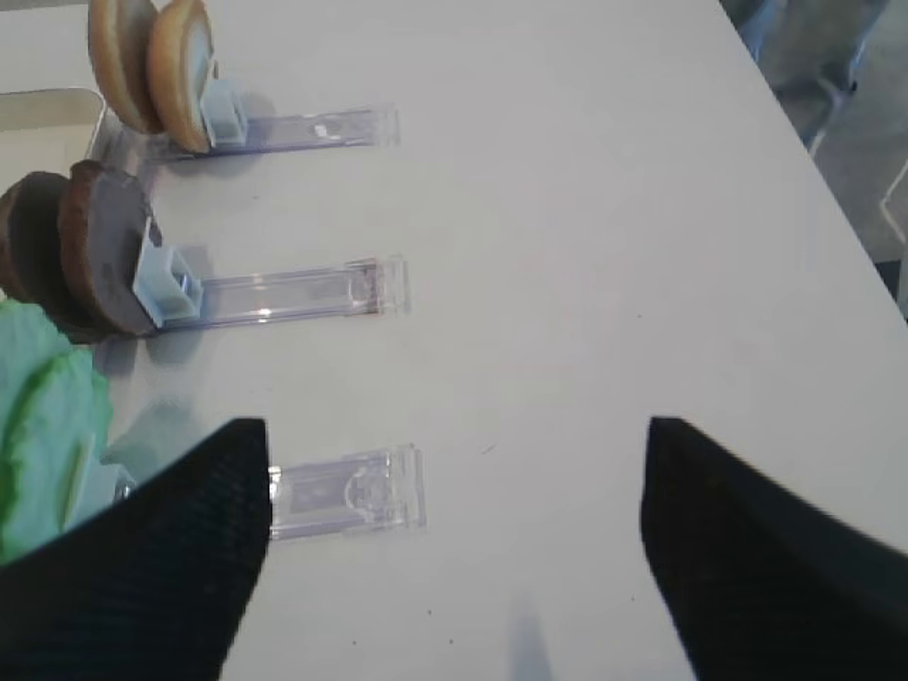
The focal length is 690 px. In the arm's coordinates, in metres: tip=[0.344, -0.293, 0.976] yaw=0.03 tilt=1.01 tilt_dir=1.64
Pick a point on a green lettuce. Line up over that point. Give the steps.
Green lettuce: pixel (43, 412)
Spot straight below the gripper: (479, 673)
Gap right in the picture ≈ -0.150 m
Gap up in the picture ≈ 0.067 m
Picture right, in the arm's axes = (cos(yaw), sin(yaw)) = (cos(0.03), sin(0.03)) = (1.000, 0.030)
Picture up, in the arm's axes = (-sin(yaw), cos(yaw)) = (-0.030, 1.000)
Move = gap right × picture right + gap up × picture up = -0.150 × (1.000, 0.030) + 0.067 × (-0.030, 1.000) = (-0.152, 0.062) m
Goal = tip + move = (0.344, -0.293) + (-0.152, 0.062) = (0.192, -0.231) m
Length of the move = √((-0.152)² + 0.062²) = 0.164 m
Lined up before moving (within 0.02 m)? 0.164 ≥ 0.02, so no
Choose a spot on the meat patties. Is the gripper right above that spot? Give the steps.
Meat patties: pixel (85, 256)
Spot straight below the gripper: (479, 673)
Gap right in the picture ≈ -0.164 m
Gap up in the picture ≈ 0.145 m
Picture right, in the arm's axes = (cos(yaw), sin(yaw)) = (cos(0.03), sin(0.03)) = (1.000, 0.030)
Picture up, in the arm's axes = (-sin(yaw), cos(yaw)) = (-0.030, 1.000)
Move = gap right × picture right + gap up × picture up = -0.164 × (1.000, 0.030) + 0.145 × (-0.030, 1.000) = (-0.168, 0.140) m
Goal = tip + move = (0.344, -0.293) + (-0.168, 0.140) = (0.176, -0.153) m
Length of the move = √((-0.168)² + 0.140²) = 0.219 m
Lined up (within 0.02 m)? 0.219 ≥ 0.02, so no
